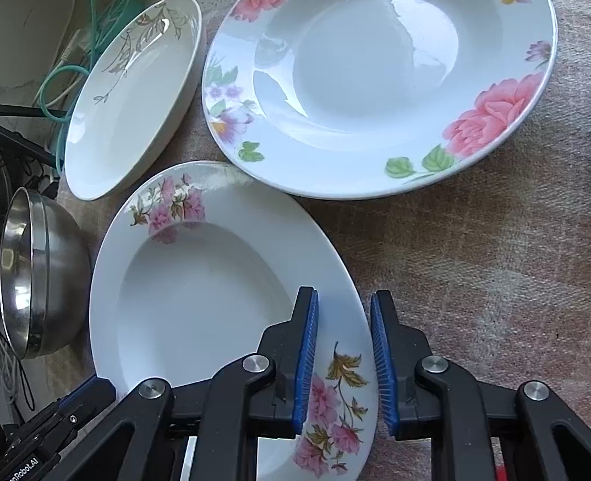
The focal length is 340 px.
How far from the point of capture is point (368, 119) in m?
0.151

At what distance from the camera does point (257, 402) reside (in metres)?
0.073

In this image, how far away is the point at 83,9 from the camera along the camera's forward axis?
410mm

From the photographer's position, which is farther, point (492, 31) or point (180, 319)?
point (180, 319)

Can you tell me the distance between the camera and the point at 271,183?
0.131 m

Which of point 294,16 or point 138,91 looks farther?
point 138,91

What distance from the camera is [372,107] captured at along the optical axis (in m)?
0.154

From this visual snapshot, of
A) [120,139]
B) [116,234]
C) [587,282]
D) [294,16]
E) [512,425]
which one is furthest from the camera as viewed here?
[120,139]

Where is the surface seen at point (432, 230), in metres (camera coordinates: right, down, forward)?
(0.057, -0.004, 0.134)

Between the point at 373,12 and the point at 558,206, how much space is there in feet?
0.477

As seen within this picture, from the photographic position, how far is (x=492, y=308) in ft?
0.391

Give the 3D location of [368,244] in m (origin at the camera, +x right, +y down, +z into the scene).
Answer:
(0.032, 0.002, 0.147)

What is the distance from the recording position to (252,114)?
158mm

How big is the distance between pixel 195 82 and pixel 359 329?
0.174 meters

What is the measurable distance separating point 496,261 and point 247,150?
0.116m

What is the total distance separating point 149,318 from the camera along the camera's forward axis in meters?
0.195

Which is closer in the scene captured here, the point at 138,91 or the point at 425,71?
the point at 425,71

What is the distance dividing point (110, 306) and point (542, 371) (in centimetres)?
24.3

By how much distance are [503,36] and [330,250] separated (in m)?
0.121

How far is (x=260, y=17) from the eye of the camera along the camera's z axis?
0.171 metres

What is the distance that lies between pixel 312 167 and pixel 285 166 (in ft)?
0.036

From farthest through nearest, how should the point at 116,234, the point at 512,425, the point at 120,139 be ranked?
1. the point at 120,139
2. the point at 116,234
3. the point at 512,425

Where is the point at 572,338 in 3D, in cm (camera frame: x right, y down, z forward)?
(11.0, 4.4, 10.1)
